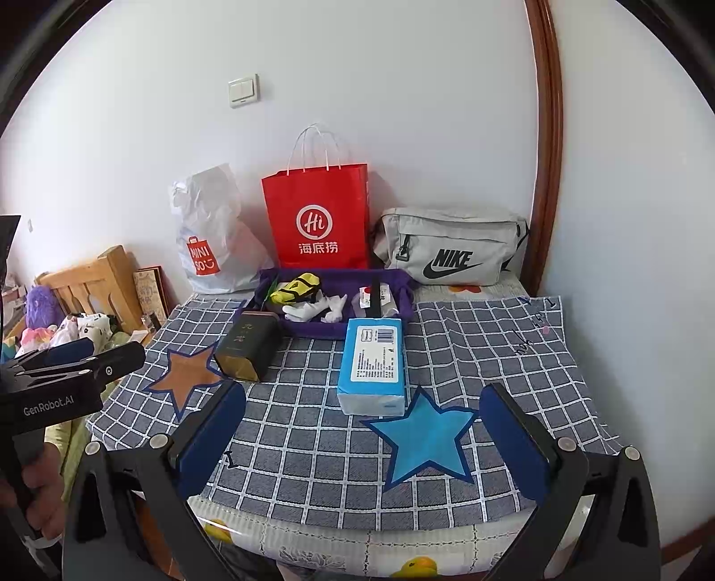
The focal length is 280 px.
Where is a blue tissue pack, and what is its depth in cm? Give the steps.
Position in the image: (371, 380)
Endpoints: (340, 367), (403, 367)
Apparent size = 403 - 340 = 63 px
Actual size: about 8.8 cm
Distance = focal length * actual size / apparent size = 280 * 8.8 / 63 = 39.1 cm
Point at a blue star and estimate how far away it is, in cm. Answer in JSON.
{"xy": [423, 438], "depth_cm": 33.2}
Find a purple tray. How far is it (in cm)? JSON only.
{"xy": [336, 281], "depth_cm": 66.5}
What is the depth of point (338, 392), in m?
0.348
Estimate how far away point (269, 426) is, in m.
0.360
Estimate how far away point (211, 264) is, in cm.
58.4
